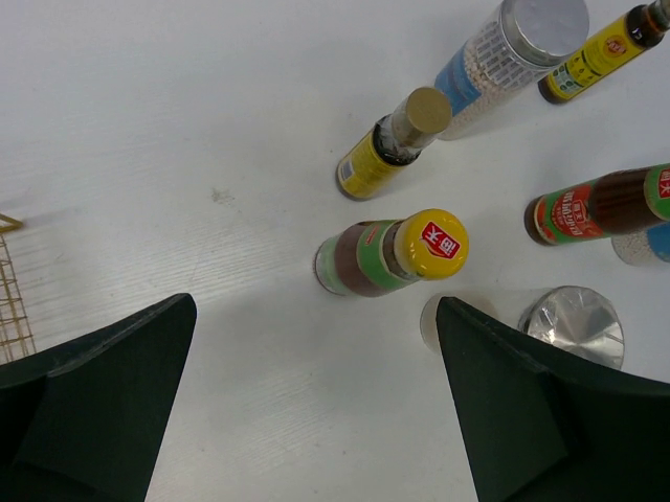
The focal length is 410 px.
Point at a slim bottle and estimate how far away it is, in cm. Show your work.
Location: (396, 140)
Endpoints: (375, 126), (411, 162)
Size in pixels = √((411 − 375)² + (162 − 126)²) = 51 px
Actual size ≈ 3.4 cm
Distance = focal length × actual size ÷ size in pixels = 410 × 3.4 ÷ 51 = 27.3 cm
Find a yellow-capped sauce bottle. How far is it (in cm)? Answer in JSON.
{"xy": [639, 30], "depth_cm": 32.4}
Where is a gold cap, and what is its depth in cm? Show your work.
Location: (422, 115)
Endpoints: (399, 140), (444, 95)
Size in pixels = √((444 − 399)² + (140 − 95)²) = 64 px
Actual size ≈ 3.5 cm
Distance = focal length × actual size ÷ size in pixels = 410 × 3.5 ÷ 64 = 22.4 cm
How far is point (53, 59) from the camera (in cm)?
32.9
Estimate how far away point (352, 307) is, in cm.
36.4
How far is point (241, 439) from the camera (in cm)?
33.5
